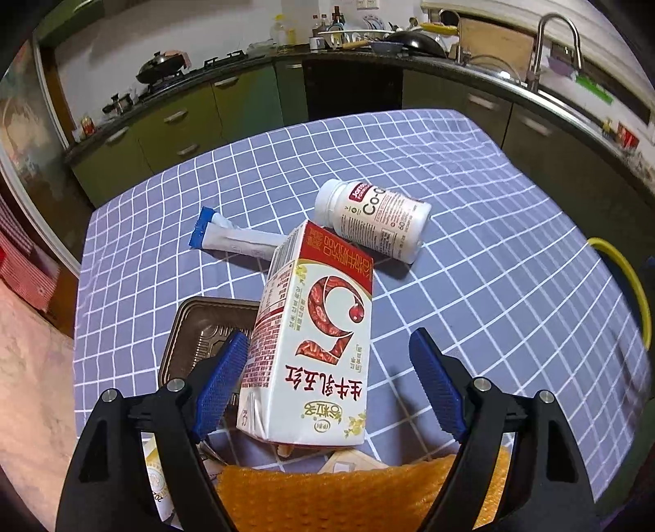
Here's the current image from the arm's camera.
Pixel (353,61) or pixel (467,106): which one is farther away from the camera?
Pixel (353,61).
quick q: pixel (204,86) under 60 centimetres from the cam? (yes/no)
No.
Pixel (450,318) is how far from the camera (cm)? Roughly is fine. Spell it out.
Sixteen centimetres.
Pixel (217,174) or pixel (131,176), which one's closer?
Pixel (217,174).
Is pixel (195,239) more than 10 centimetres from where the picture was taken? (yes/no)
Yes.
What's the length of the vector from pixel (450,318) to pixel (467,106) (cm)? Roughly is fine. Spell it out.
Seventy-seven centimetres.
